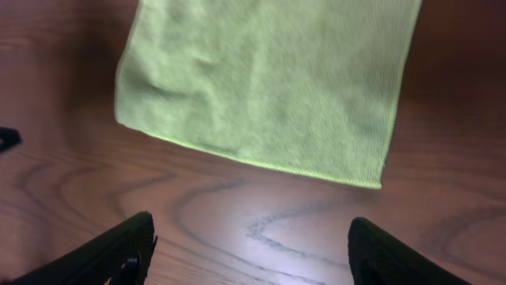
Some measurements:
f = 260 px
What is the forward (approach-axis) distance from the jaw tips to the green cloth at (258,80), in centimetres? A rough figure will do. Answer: 17 centimetres
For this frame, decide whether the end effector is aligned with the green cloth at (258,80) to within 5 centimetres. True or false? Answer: True
